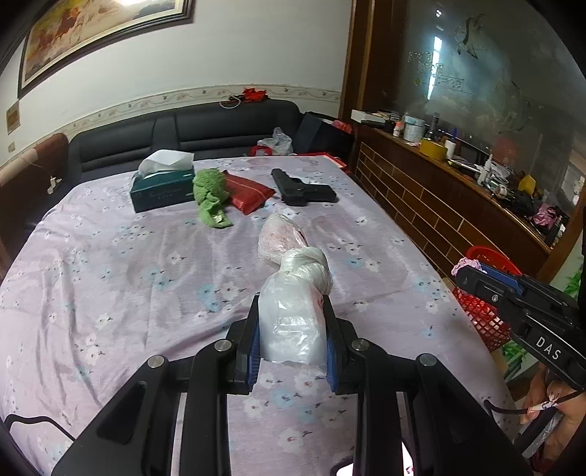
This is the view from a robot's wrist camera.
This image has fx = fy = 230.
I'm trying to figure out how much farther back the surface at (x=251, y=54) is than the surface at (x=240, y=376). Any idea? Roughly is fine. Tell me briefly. Roughly 108 centimetres farther from the camera.
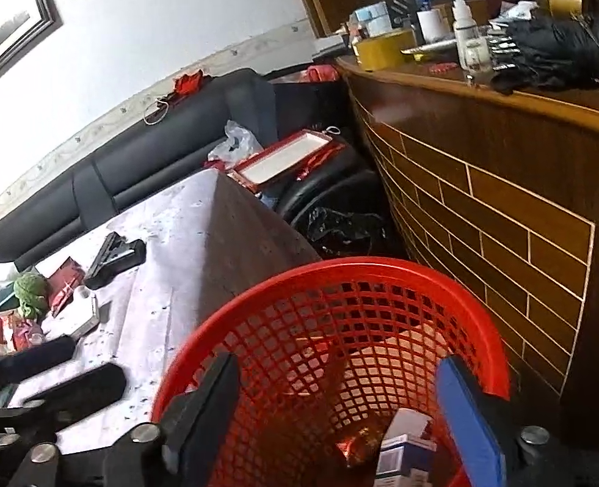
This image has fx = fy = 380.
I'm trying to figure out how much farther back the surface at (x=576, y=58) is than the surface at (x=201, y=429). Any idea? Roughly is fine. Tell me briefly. Roughly 14 centimetres farther from the camera.
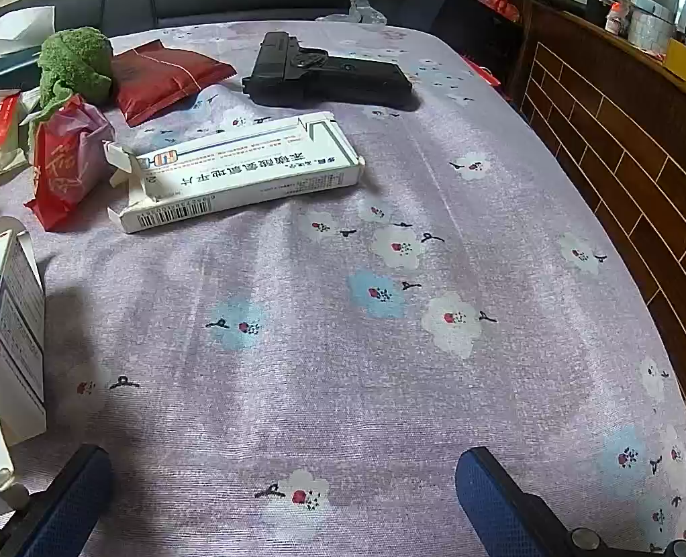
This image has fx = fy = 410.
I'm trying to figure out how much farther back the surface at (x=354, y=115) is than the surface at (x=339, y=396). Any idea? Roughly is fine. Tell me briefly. Roughly 14 centimetres farther from the camera.
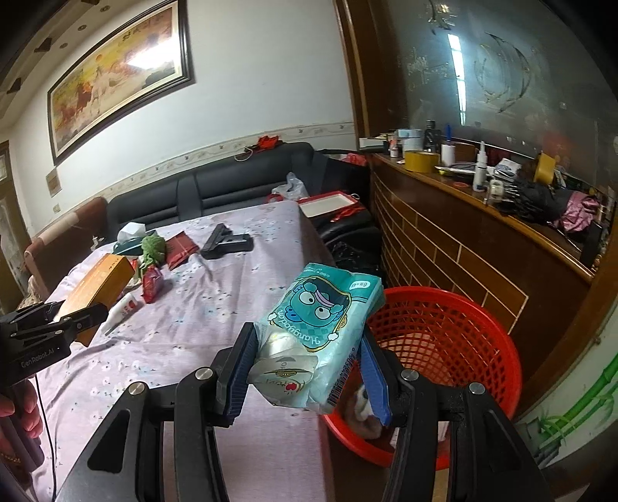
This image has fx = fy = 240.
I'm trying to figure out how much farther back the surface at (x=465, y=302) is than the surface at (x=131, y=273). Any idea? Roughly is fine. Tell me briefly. Roughly 3 centimetres farther from the camera.
